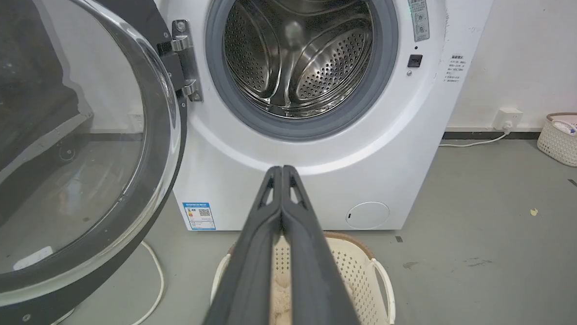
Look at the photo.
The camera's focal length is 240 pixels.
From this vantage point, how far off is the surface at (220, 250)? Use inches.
Estimated at 25.5in.
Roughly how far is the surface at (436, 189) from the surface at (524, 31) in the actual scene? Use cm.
Straight line: 69.3cm.
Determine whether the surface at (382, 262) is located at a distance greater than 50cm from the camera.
Yes.
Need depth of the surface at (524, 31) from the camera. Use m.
Approximately 0.836m.
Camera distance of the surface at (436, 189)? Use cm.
84.6cm.
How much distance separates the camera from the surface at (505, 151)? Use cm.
103.0cm.
